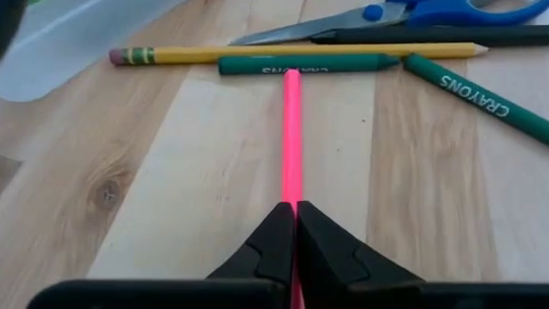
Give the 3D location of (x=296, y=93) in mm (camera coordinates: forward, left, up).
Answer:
(124, -8, 23)

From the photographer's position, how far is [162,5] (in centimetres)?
15.1

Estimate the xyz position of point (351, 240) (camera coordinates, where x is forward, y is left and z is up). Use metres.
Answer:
(0.076, -0.018, -0.020)

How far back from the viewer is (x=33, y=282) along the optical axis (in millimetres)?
91

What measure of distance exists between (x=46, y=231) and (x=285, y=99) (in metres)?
0.090

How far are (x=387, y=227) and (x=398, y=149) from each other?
0.029 meters

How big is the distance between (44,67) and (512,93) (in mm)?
187

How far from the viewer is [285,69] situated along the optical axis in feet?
0.432

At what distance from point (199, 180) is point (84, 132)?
0.047 meters

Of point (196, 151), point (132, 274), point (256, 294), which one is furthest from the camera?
point (196, 151)

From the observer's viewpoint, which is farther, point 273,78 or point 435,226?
point 273,78

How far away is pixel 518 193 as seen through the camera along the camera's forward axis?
109 mm

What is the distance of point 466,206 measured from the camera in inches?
4.17

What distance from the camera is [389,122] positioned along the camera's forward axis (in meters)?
0.122

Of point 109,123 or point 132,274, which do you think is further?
point 109,123

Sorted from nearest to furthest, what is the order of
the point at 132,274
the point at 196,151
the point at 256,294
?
the point at 256,294 < the point at 132,274 < the point at 196,151

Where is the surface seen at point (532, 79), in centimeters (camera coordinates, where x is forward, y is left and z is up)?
(13.4, -10.4, 3.0)

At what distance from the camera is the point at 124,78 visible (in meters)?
0.128

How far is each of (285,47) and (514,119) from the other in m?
0.089

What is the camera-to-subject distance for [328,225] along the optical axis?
0.280 feet

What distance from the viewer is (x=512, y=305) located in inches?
1.39

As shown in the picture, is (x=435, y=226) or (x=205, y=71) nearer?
(x=435, y=226)

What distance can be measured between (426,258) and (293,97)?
6.9cm
